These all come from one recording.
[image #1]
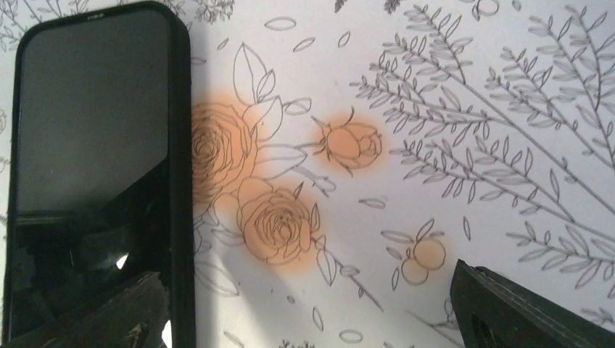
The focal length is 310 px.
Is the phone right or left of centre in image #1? left
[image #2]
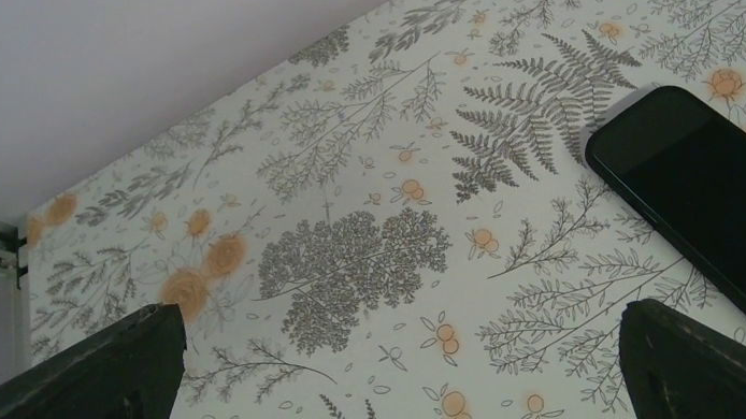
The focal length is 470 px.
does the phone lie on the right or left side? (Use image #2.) right
